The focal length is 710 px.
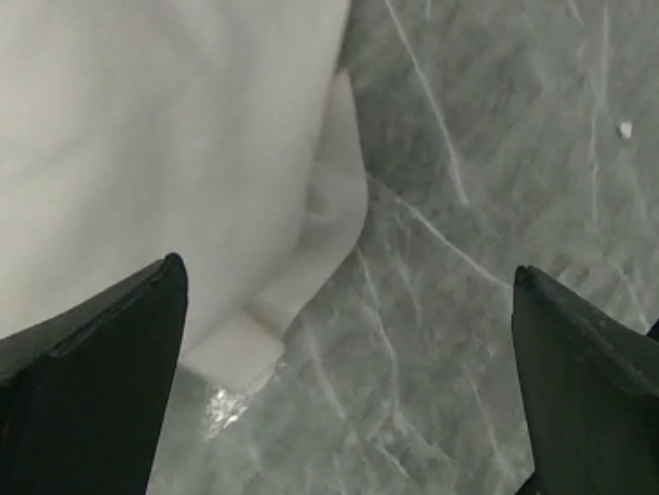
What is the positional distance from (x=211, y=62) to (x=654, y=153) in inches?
7.99

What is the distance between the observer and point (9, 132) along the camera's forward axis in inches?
7.36

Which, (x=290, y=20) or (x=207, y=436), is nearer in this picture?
(x=290, y=20)

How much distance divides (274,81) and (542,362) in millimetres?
141

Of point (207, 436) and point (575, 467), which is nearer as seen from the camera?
point (575, 467)

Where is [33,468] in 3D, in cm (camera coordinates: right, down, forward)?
(-3.6, 2.7, 8.9)

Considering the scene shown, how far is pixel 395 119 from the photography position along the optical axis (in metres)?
0.28

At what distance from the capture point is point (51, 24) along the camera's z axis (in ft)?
0.61

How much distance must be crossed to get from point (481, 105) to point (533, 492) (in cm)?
16.7

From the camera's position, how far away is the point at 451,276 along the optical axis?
0.29 m

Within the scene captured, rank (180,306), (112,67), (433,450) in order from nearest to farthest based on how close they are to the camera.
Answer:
(180,306) → (112,67) → (433,450)

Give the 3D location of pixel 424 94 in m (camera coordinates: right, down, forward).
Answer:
(0.038, -0.062, 0.278)

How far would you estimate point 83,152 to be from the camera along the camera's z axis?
0.19m

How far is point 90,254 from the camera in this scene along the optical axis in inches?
7.90

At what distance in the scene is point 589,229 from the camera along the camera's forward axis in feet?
0.98

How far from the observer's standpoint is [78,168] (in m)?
0.19

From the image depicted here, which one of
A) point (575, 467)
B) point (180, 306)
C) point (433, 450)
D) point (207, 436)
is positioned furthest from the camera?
point (433, 450)

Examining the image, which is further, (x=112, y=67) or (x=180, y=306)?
(x=112, y=67)

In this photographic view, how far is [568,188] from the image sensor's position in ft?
0.97

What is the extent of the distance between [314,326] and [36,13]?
14.8 centimetres

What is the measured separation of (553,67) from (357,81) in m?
0.09

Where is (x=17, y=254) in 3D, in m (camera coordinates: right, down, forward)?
(-0.081, 0.002, 0.190)

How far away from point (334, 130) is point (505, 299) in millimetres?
103
